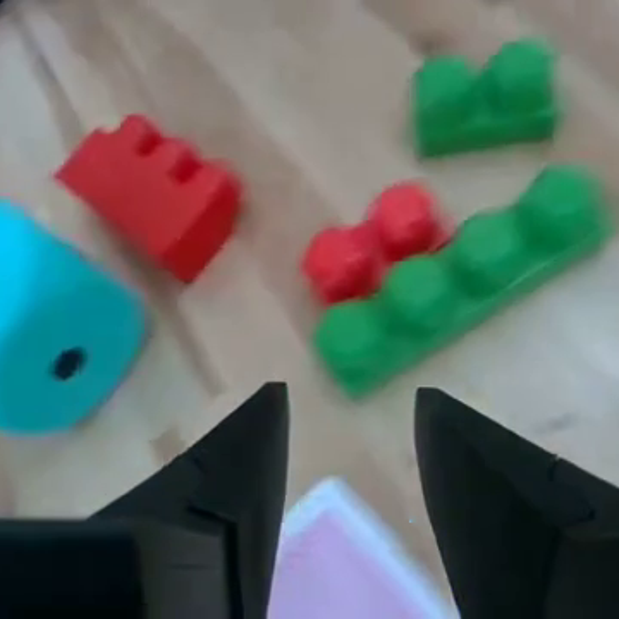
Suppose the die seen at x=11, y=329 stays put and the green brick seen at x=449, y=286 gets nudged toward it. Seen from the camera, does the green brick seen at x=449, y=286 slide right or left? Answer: Left
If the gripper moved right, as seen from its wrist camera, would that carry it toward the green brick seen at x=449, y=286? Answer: Yes
